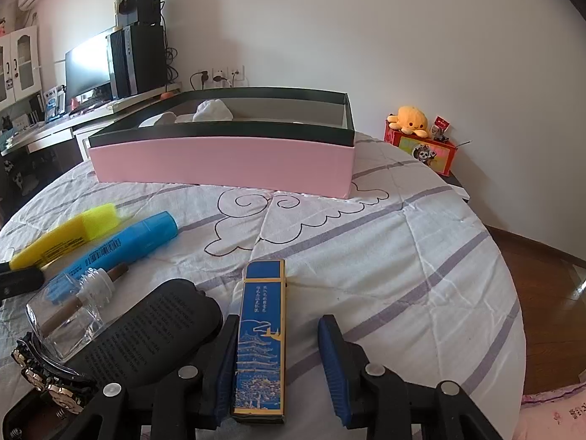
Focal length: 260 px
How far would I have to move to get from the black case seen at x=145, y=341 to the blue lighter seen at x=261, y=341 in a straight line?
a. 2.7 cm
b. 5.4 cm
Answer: b
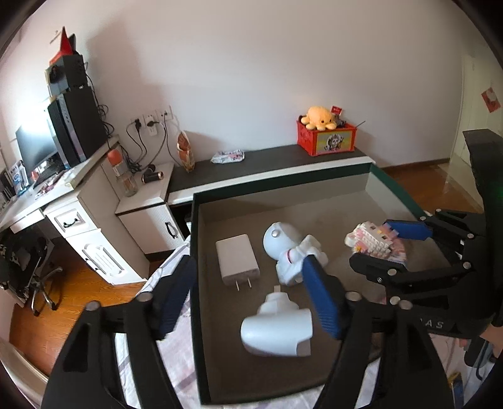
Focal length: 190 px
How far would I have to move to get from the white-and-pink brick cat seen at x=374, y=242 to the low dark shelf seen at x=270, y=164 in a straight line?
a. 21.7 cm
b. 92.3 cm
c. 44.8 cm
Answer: b
